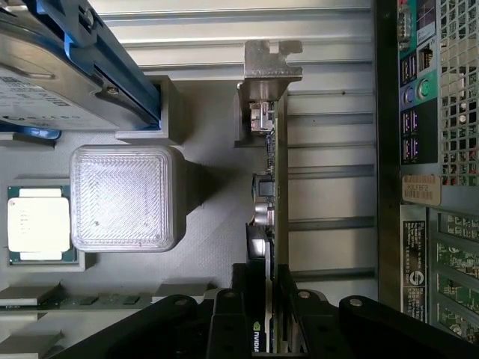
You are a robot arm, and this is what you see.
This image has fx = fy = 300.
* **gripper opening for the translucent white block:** 3 cm
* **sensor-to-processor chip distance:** 20 cm
